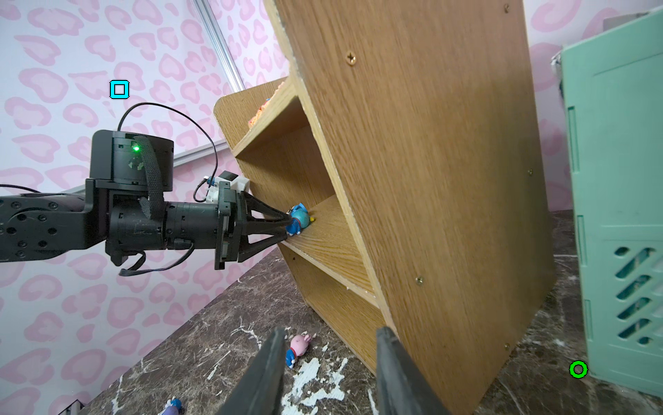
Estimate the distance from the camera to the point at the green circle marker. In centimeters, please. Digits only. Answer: 23.0
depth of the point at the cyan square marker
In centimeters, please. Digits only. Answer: 62.4
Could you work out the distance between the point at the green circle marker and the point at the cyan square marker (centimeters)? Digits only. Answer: 100.9
